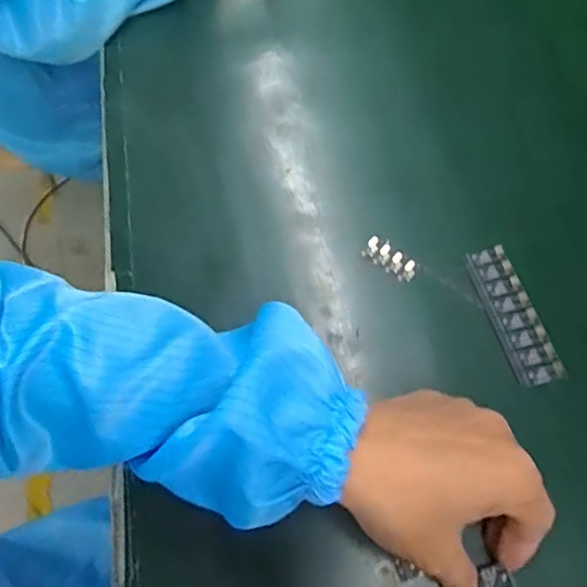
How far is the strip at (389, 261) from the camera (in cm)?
39.6
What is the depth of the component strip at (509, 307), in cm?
37.0
